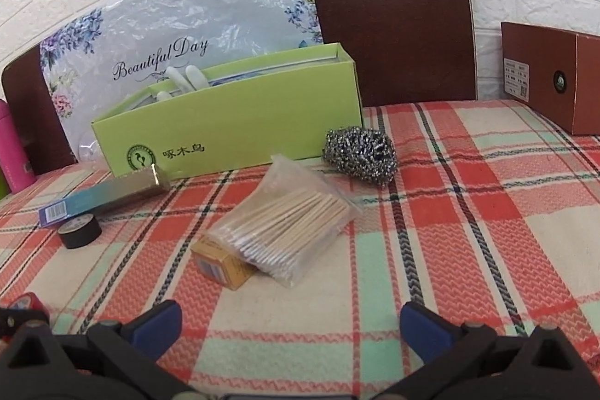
After spinning the image a full circle, would the black tape roll lie right or left of centre? Answer: left
Which half of the photo, left or right, would you crop off to get rid of the black tape roll? Answer: left
Suppose scene points in front of the lens get negative z values. Which object's z is the minimum of the two, the pink bottle near x=11, y=150 or the black tape roll? Answer: the pink bottle
Moving straight from the camera at a steady speed, which of the black tape roll or the pink bottle near x=11, y=150 would be reached sooner? Answer: the black tape roll
